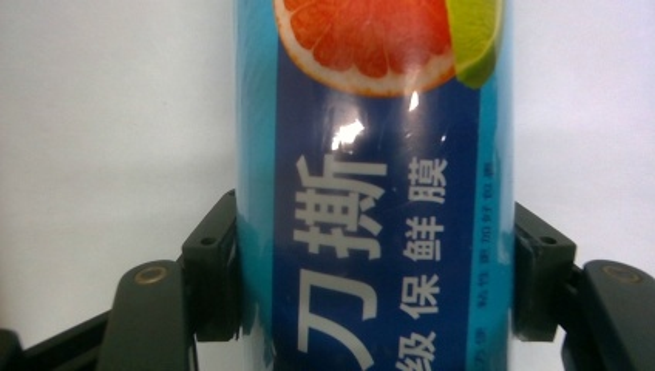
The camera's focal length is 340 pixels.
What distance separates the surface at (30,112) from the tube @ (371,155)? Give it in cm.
approx. 12.6 centimetres
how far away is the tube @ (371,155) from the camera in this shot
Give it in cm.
approx. 5.9 centimetres
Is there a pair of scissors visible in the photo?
No, there is not.
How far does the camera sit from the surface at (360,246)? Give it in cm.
approx. 6.0 centimetres
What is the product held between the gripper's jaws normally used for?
Wrapping food to keep it fresh.
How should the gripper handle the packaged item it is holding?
It should grip the item gently but firmly on both sides to avoid crushing or tearing the wrapping.
